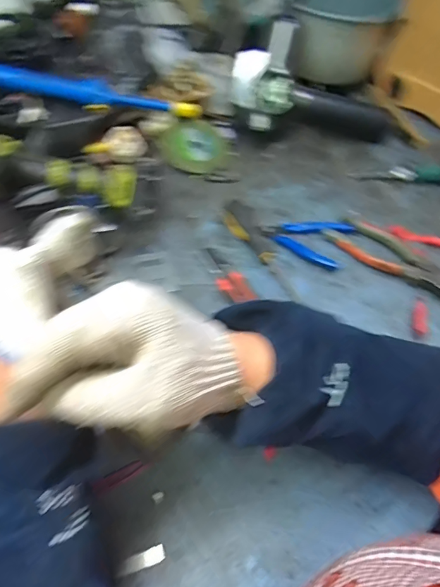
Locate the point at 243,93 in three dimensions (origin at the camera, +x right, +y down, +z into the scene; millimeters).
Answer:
(35, -299, 657)

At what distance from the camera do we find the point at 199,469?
16.09 inches

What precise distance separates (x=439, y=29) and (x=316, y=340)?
2.150ft

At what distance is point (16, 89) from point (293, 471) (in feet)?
1.927

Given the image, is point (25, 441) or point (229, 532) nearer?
point (25, 441)

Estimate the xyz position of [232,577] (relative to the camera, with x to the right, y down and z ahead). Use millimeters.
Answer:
(10, 233, 360)

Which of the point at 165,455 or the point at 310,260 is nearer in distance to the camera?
the point at 165,455

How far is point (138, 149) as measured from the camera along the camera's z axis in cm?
63.6

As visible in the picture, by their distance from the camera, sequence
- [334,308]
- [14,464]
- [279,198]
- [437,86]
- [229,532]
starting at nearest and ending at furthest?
[14,464]
[229,532]
[334,308]
[279,198]
[437,86]

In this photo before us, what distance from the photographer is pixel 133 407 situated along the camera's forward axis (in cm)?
23.8

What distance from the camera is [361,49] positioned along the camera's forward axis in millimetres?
754

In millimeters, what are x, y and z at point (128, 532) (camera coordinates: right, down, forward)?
(-79, 206, 377)

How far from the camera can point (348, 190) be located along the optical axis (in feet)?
2.117

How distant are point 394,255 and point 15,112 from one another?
54.2 cm

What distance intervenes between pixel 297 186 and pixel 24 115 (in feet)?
1.299

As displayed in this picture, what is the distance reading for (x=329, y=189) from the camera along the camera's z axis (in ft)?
2.131

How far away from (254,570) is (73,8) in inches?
30.31

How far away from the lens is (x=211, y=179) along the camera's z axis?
656 millimetres

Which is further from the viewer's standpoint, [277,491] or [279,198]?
[279,198]

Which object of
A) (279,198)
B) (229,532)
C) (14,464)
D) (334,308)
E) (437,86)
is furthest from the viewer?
(437,86)

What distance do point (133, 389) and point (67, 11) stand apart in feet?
2.101

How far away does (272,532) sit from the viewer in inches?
14.80

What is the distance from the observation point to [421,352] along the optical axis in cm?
36.0
